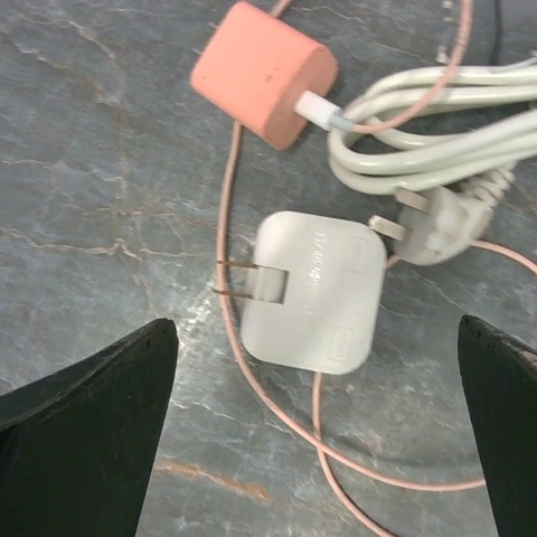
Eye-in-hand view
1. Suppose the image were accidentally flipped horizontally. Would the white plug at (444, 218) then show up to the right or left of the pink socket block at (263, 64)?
Left
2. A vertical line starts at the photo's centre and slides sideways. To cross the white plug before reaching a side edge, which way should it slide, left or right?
Right
